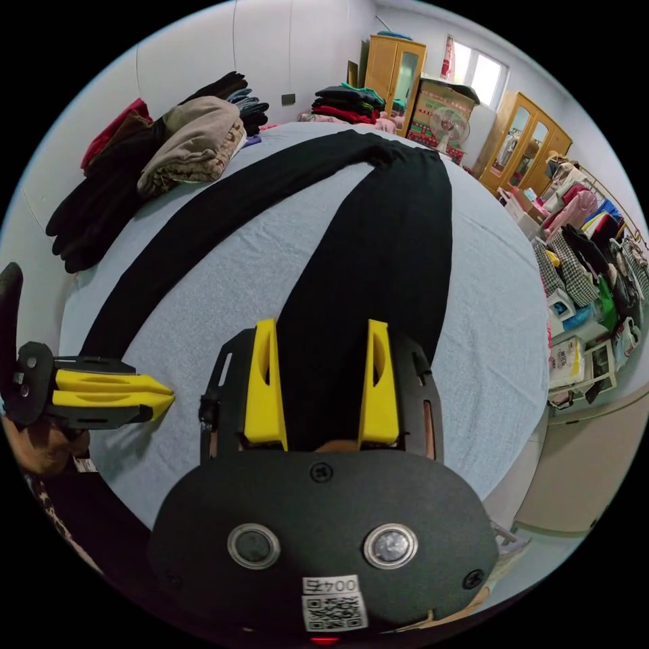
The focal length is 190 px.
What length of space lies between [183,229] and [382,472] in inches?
14.08

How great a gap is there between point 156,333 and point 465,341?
1.178ft

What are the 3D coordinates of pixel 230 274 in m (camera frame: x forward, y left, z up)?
(0.208, 0.115, 0.068)

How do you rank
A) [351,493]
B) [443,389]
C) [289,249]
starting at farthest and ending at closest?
[289,249] > [443,389] > [351,493]

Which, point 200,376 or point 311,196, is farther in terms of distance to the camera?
point 311,196

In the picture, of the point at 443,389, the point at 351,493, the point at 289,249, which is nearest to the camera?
the point at 351,493

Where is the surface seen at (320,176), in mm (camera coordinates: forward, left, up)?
(257, 6, 260)

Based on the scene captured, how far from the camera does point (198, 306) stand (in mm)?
195

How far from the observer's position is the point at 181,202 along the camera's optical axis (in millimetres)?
279

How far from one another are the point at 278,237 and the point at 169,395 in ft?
0.744

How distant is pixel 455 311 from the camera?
0.575 ft

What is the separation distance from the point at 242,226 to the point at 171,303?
14.4 cm

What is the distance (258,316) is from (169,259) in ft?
0.586

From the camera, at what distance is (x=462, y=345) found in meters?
0.164

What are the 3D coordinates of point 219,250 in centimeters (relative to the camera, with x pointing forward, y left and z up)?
(22.2, 14.4, 10.9)

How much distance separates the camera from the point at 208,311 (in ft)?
0.634

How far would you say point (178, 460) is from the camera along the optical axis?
0.133 meters

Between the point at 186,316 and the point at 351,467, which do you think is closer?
the point at 351,467

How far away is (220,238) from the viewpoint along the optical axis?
0.733ft

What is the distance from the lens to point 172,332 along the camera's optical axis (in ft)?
0.596

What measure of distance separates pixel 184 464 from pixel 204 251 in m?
0.263

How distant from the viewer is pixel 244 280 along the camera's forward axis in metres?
0.204

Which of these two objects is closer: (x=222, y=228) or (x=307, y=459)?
(x=307, y=459)
